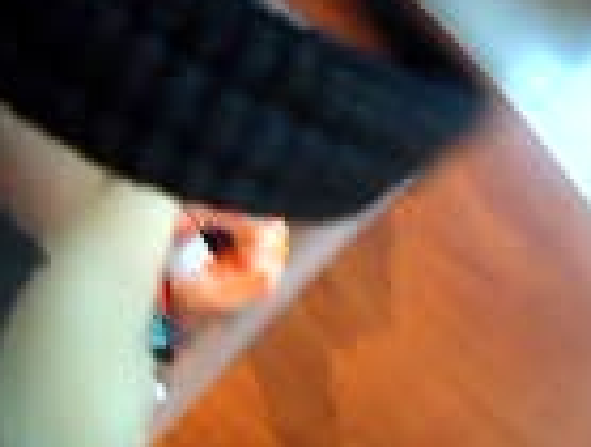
Pixel 537,325 nearer to the lens than pixel 520,6? True or false? Answer: true
Pixel 367,36 nearer to the lens than pixel 546,300? True or false? Answer: false
Find the distance between pixel 367,419 and the camera. Answer: 287 millimetres
Tell me how far into the scene pixel 588,304 sits, measured from the camera. Answer: 260 millimetres
What's the distance from my viewpoint to pixel 571,206? Answer: 275 millimetres
